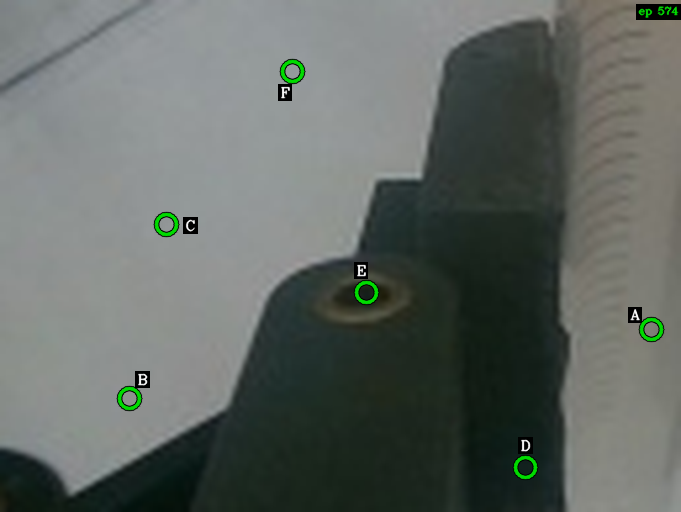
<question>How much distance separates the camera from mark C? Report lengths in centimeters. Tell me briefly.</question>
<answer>It's roughly 24.0 cm from the lens.</answer>
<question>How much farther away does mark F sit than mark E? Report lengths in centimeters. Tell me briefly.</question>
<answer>Mark F is farther by 18.0 cm.</answer>
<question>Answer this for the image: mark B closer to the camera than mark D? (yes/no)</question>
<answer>no</answer>
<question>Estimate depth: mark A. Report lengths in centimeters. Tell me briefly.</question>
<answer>Close to 9.6 cm.</answer>
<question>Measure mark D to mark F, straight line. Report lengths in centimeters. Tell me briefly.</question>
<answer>Looks like 18.5 cm.</answer>
